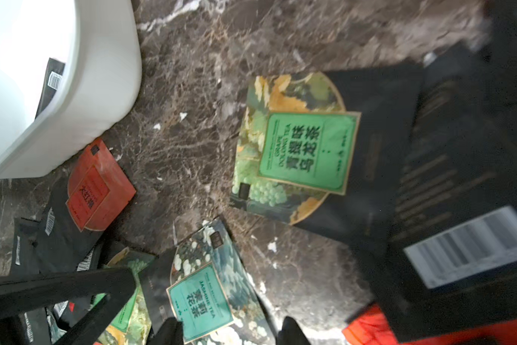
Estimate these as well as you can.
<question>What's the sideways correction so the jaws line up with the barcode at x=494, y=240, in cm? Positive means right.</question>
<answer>10.0</answer>
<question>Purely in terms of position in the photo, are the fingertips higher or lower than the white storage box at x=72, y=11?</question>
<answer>lower</answer>
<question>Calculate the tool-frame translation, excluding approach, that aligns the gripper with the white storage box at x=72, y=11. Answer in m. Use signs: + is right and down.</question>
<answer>-0.097, -0.105</answer>
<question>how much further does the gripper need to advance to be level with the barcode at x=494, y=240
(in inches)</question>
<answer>0.5</answer>
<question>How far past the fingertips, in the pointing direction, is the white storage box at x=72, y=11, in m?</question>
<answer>0.121</answer>
